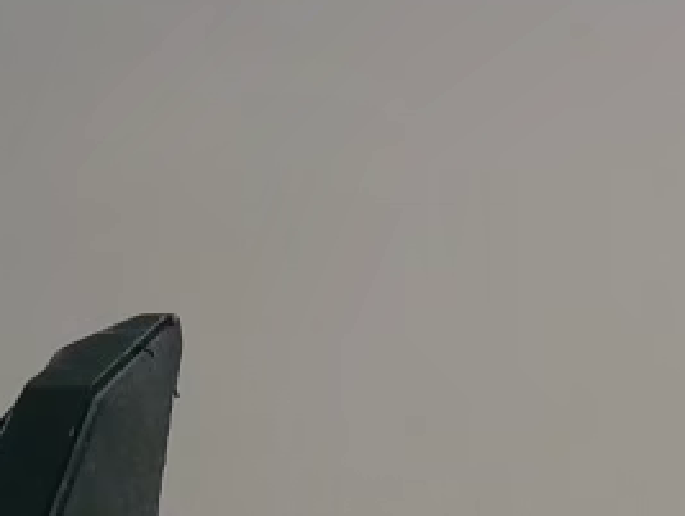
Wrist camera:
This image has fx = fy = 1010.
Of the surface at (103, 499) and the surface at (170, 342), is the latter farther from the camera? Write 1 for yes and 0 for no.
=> 1
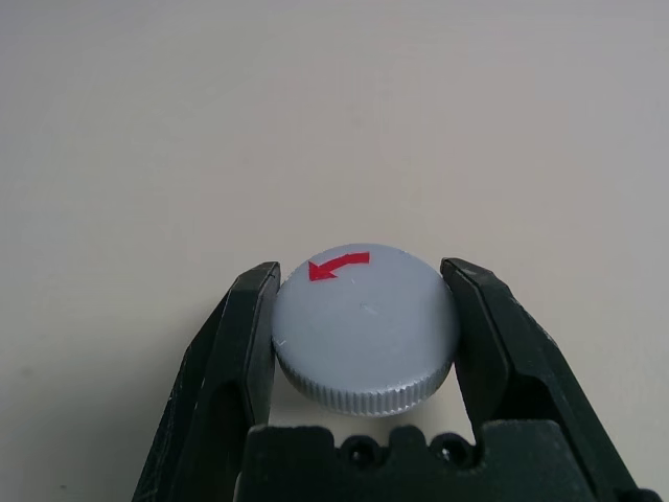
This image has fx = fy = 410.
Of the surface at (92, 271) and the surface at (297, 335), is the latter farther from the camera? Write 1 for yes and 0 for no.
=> 0
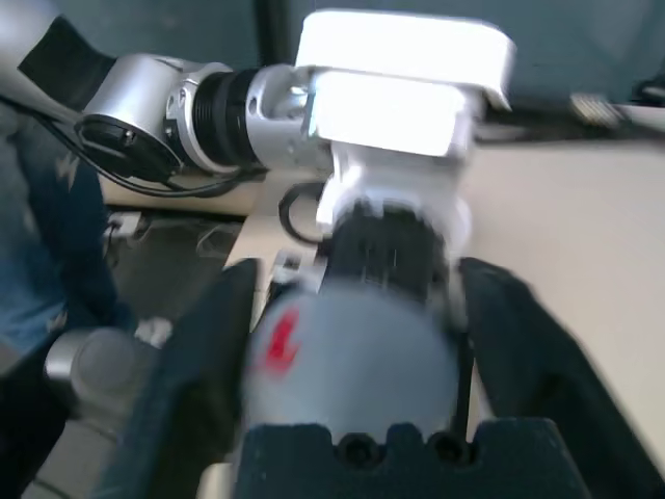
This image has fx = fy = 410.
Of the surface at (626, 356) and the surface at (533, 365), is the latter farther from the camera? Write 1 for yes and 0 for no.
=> 0
